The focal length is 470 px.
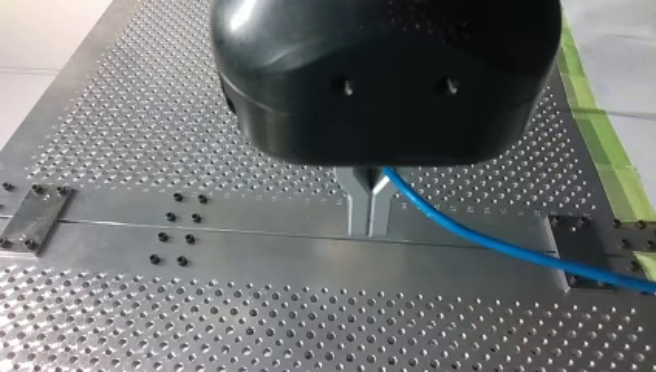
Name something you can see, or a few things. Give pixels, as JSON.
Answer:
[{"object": "cable", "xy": [503, 247]}]

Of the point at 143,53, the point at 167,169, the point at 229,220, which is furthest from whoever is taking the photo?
the point at 143,53

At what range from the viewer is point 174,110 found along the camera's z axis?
68.5 cm

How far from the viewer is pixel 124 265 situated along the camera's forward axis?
0.512m

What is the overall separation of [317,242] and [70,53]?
1.866ft

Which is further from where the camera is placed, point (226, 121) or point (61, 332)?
point (226, 121)

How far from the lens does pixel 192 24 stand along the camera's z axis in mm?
840

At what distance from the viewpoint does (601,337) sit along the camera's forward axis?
47.0 centimetres

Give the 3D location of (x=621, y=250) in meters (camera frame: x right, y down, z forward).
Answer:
(0.328, 0.056, 0.537)

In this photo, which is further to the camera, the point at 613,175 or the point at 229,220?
the point at 613,175

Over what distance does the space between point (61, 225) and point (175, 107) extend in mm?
234

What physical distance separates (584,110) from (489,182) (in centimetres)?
22.6

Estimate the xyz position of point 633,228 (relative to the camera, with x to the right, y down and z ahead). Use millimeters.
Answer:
(355, 33, 558)

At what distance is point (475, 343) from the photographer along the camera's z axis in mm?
464

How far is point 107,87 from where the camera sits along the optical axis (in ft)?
2.352

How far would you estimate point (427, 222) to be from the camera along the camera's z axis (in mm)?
558

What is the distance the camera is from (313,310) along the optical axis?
482 millimetres

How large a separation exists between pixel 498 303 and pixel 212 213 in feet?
1.108
